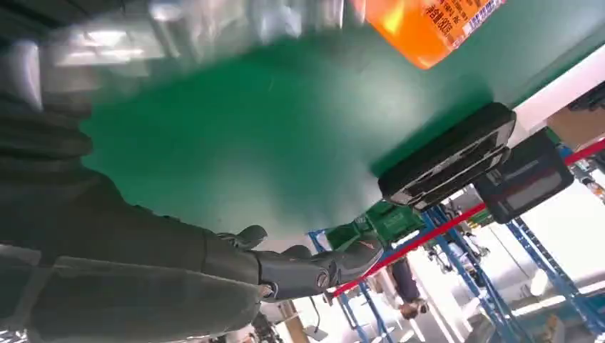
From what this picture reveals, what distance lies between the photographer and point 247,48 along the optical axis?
20.4 centimetres

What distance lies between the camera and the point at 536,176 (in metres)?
1.371

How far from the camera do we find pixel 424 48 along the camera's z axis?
0.160 m

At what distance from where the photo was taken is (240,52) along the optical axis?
205 millimetres

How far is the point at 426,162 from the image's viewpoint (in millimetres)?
541

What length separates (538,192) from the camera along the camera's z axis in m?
1.368

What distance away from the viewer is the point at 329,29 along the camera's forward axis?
0.222m

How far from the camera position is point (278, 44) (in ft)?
0.701

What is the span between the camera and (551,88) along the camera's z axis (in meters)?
0.559
